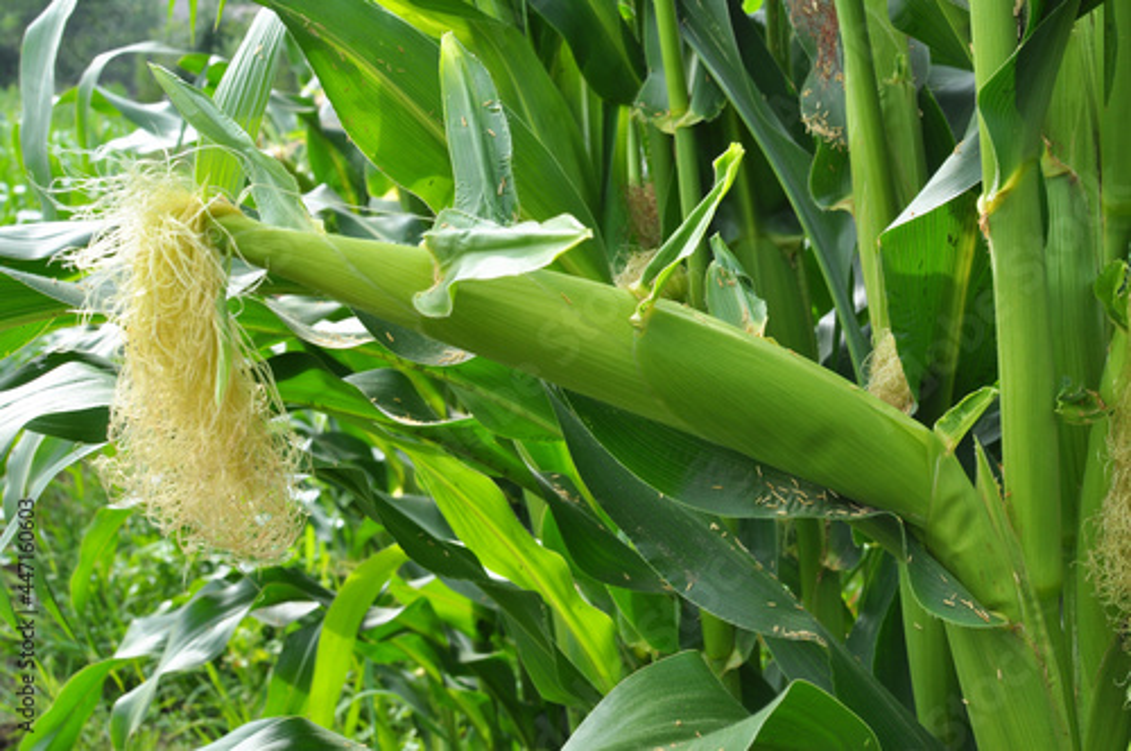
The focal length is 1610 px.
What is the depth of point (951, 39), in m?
0.627
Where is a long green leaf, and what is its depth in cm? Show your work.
Position in the image: (521, 562)
Edges: (419, 453), (618, 677)
Apparent span = sqrt((618 - 419)^2 + (677 - 453)^2) = 300 px
True span: about 14.4 cm
Distance = focal length * true span / apparent span = 1610 * 14.4 / 300 = 77.3 cm
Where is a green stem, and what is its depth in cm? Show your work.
Position in the image: (1073, 247)
Edges: (1073, 546), (1077, 26)
Apparent span = sqrt((1077 - 1073)^2 + (546 - 26)^2) = 520 px
True span: about 18.9 cm
Distance = focal length * true span / apparent span = 1610 * 18.9 / 520 = 58.5 cm
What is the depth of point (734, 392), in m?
0.501
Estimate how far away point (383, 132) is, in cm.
68.0
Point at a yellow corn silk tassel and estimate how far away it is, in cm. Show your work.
Position in the image: (191, 383)
Edges: (132, 175), (240, 559)
Apparent span = sqrt((240 - 132)^2 + (559 - 175)^2) = 399 px
True span: about 12.8 cm
Distance = focal length * true span / apparent span = 1610 * 12.8 / 399 = 51.6 cm
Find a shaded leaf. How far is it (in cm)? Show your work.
Position in the image: (476, 136)
Edges: (451, 35), (494, 222)
Apparent span = sqrt((494 - 451)^2 + (222 - 35)^2) = 192 px
True span: about 6.1 cm
Distance = focal length * true span / apparent span = 1610 * 6.1 / 192 = 51.2 cm
